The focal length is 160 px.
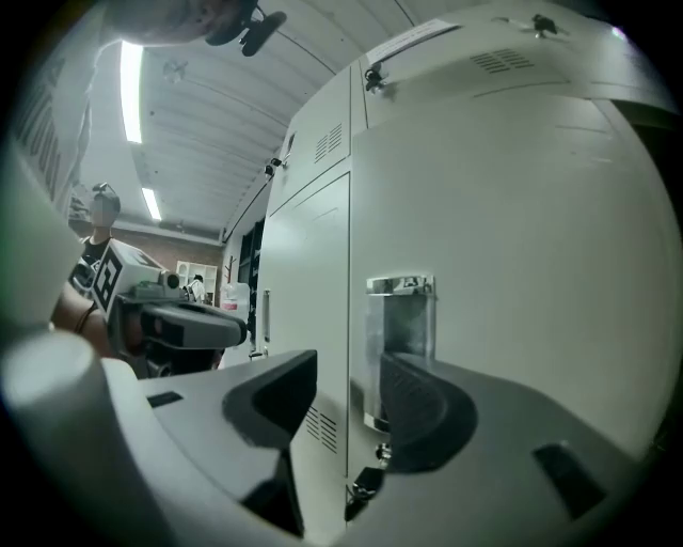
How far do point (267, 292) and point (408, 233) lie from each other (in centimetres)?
29.6

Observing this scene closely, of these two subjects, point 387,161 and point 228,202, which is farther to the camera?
point 228,202

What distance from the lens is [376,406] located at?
128 mm

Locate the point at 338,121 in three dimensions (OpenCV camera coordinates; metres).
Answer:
(-0.015, -0.275, 0.232)

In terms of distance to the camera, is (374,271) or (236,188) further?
(236,188)

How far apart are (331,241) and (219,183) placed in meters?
3.020

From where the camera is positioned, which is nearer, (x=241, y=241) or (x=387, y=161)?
(x=387, y=161)

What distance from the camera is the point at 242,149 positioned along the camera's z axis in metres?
1.480

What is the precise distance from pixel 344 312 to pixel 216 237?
5.023 m

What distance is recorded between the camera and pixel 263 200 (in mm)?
2215

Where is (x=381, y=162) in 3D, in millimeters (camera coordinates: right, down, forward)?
(38, -119, 156)

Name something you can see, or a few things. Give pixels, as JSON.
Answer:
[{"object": "handle", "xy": [401, 319]}]

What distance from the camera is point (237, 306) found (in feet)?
4.567

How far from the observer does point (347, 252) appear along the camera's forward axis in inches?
6.91

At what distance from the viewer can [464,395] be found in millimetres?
44

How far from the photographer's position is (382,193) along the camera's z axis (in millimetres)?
150

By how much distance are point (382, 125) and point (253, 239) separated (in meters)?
3.227

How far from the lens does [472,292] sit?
88 millimetres
